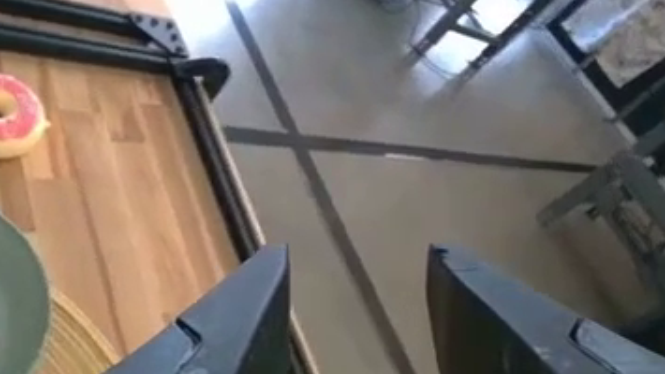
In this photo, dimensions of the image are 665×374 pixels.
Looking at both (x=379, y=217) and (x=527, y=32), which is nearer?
(x=379, y=217)

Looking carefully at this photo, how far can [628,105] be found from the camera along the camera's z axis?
13.417 feet

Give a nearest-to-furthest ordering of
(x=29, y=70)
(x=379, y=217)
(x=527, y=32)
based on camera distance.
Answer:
(x=29, y=70)
(x=379, y=217)
(x=527, y=32)

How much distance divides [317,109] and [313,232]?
2.273 feet

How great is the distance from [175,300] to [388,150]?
2.204 m

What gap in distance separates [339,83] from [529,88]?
1949 mm

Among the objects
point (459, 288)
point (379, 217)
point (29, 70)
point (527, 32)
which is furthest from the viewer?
point (527, 32)

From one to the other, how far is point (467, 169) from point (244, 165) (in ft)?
4.446

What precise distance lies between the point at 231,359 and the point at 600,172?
2.980 meters

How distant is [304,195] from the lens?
85.12 inches

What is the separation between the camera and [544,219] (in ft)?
10.389

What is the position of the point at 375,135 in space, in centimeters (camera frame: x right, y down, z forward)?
(18.8, -22.9, 269.3)

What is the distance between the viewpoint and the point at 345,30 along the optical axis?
3193mm

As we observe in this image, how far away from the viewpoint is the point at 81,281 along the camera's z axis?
0.481 meters

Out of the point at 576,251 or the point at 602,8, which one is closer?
the point at 576,251

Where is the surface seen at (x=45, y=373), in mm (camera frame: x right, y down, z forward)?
(-202, 131, 422)

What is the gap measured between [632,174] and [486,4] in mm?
1821

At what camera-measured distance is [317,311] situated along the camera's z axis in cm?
185.4

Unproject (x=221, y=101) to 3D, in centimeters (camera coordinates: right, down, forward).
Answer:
(-40.6, -31.3, 221.3)

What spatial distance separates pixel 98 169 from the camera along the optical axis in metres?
0.557

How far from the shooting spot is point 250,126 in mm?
2224

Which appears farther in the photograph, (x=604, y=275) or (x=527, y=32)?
(x=527, y=32)

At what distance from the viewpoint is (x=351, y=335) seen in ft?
6.151
